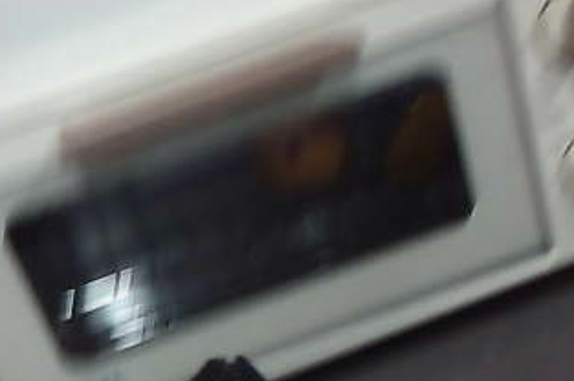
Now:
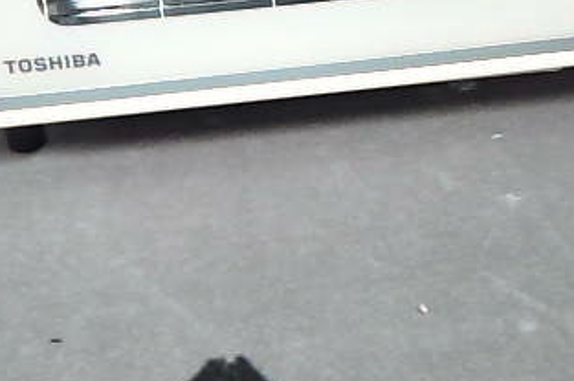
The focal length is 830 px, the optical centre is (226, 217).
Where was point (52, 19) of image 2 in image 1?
[73, 358]
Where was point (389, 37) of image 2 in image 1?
[366, 293]
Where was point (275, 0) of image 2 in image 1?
[259, 283]
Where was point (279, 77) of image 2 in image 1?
[281, 352]
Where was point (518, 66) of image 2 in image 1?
[485, 287]
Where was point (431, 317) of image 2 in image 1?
out of view
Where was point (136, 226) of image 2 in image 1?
out of view
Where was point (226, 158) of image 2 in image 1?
out of view
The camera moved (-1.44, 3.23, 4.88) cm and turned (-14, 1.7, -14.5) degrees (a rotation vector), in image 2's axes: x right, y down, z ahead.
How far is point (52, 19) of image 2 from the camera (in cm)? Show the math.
Match in image 1: (73, 358)
Lens distortion: small
With the camera's turn undone = (73, 358) rotated by (14, -1.7, 14.5) degrees = (44, 110)
Parallax in y = 110 − 19 = 91 px
Pixels from centre = 110 − 217 = -107 px
Depth = (focal length × move down − pixels from centre × move ahead) ÷ parallax = (830 × 3.23 − (-107) × 4.88) ÷ 91 = (2680.9 − (-522.16)) ÷ 91 = 3203.06 ÷ 91 = 35.2 cm
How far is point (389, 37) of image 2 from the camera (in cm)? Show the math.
Match in image 1: (366, 293)
Lens distortion: small
With the camera's turn undone = (366, 293) rotated by (14, -1.7, 14.5) degrees = (343, 121)
Parallax in y = 121 − 37 = 84 px
Pixels from centre = 121 − 217 = -96 px
Depth = (focal length × move down − pixels from centre × move ahead) ÷ parallax = (830 × 3.23 − (-96) × 4.88) ÷ 84 = (2680.9 − (-468.48)) ÷ 84 = 3149.38 ÷ 84 = 37.5 cm
